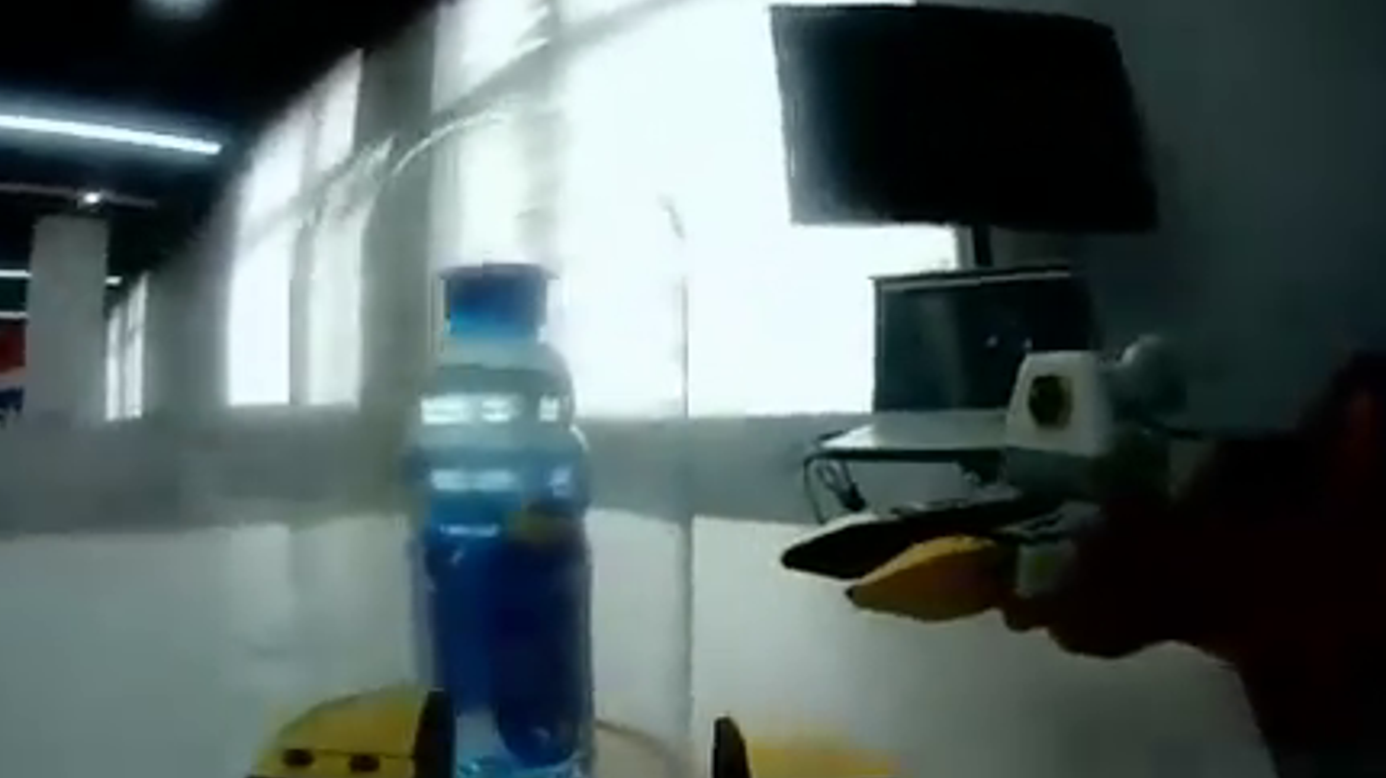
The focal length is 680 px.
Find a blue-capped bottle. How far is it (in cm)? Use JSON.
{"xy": [503, 564], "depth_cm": 22.8}
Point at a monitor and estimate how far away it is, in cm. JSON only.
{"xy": [930, 114], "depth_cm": 88.8}
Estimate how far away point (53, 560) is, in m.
0.654
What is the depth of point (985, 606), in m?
0.212
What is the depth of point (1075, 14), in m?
0.922
